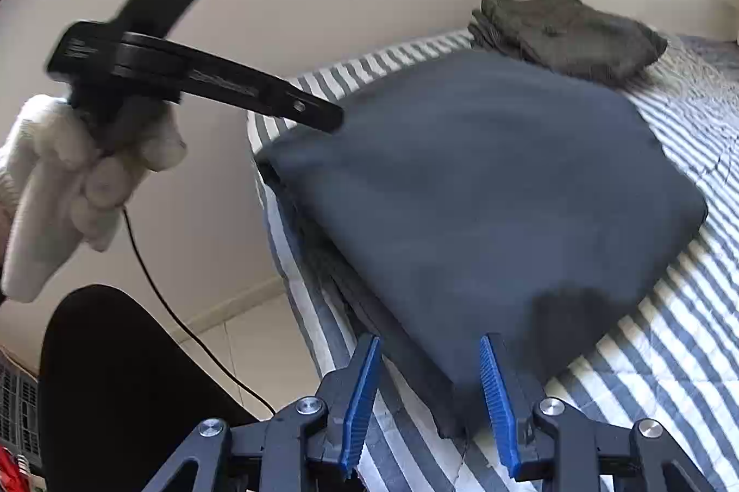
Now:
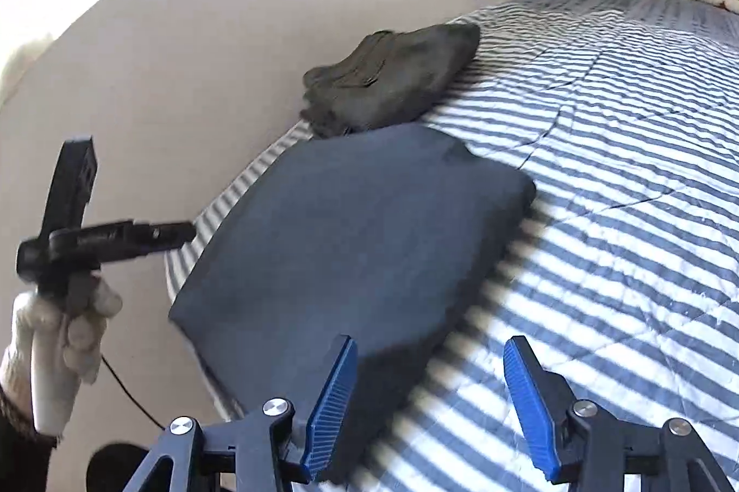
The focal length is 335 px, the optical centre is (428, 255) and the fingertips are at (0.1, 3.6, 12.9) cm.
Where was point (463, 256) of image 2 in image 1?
[658, 243]
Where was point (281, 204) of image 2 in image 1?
[454, 93]
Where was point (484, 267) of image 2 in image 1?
[665, 262]
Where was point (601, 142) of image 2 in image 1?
out of view
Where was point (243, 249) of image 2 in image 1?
[390, 116]
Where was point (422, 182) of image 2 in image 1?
[624, 150]
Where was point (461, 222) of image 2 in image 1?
[661, 210]
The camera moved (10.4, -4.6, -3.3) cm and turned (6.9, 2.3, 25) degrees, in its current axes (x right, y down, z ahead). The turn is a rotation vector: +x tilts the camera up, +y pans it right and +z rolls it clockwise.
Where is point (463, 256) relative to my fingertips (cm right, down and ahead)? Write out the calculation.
In image 1: (658, 243)
Lens distortion: too large to triangulate
Estimated depth ≈ 22.0 cm
Right of the camera = (x - centre x) × depth / focal length = (463 - 428) × 22.0 / 335 = 2.3 cm
Down from the camera = (y - centre y) × depth / focal length = (256 - 255) × 22.0 / 335 = 0.1 cm
From the fingertips = (right, down, depth) - fingertips = (2.3, 0.1, 22.0) - (0.1, 3.6, 12.9) = (2.2, -3.5, 9.1) cm
Between the fingers? no
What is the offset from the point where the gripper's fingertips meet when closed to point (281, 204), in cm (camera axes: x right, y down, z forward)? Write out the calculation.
In image 1: (454, 93)
Lens distortion: too large to triangulate
Estimated depth ≈ 28.3 cm
Right of the camera ≈ -13.4 cm
Down from the camera ≈ -4.6 cm
From the fingertips = (right, down, depth) - fingertips = (-13.4, -4.6, 28.3) - (0.1, 3.6, 12.9) = (-13.5, -8.2, 15.4) cm
Between the fingers? no
